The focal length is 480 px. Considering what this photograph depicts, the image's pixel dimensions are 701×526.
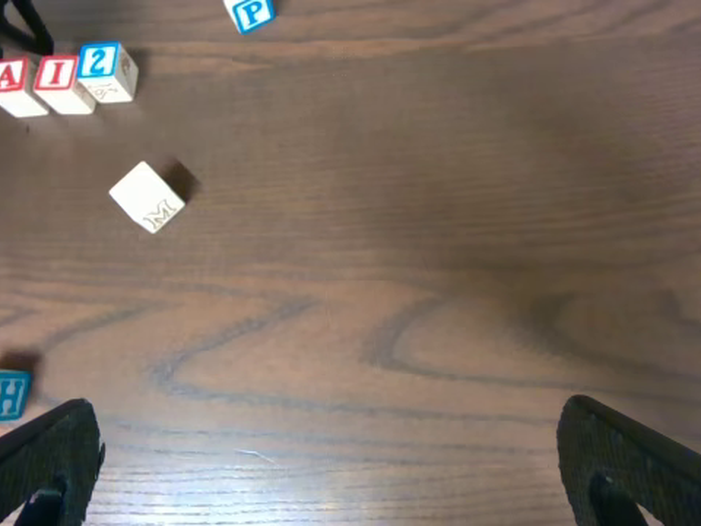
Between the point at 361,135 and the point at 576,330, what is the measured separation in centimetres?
18.7

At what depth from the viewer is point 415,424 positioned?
11.04 inches

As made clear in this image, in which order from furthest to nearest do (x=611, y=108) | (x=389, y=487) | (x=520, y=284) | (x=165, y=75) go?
(x=165, y=75) → (x=611, y=108) → (x=520, y=284) → (x=389, y=487)

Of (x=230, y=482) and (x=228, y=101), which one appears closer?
(x=230, y=482)

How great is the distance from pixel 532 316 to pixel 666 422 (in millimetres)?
90

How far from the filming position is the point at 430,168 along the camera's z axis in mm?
323

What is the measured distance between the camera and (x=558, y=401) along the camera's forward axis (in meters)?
0.28

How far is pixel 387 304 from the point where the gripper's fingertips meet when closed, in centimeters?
20.7

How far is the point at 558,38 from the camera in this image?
345mm

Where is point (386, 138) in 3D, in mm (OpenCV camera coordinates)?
(24, -87, 331)

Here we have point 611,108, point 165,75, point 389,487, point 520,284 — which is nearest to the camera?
point 389,487

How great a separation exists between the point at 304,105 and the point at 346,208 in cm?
8.6

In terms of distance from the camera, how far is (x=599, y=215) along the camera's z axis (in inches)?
12.13

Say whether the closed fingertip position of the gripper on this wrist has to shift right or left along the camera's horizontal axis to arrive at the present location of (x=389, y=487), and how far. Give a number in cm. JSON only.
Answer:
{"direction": "right", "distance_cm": 2.8}

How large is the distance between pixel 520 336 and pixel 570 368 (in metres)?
0.03

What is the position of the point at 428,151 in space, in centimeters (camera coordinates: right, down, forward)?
(5.3, -7.6, 32.7)

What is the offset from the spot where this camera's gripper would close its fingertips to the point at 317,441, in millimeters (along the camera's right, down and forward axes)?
(-14, 72, 186)

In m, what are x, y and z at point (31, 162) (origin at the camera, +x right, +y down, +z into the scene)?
(-0.242, -0.076, 0.342)

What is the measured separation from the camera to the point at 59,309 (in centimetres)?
31.0

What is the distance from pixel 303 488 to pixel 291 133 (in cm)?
23.3

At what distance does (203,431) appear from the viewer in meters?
0.28

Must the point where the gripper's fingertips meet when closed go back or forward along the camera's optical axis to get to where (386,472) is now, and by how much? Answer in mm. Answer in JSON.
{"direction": "forward", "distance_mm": 179}

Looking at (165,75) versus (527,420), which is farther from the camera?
(165,75)

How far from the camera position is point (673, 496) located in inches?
2.54

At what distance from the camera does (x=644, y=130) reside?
0.32 m

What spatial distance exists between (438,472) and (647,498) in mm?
222

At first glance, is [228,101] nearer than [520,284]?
No
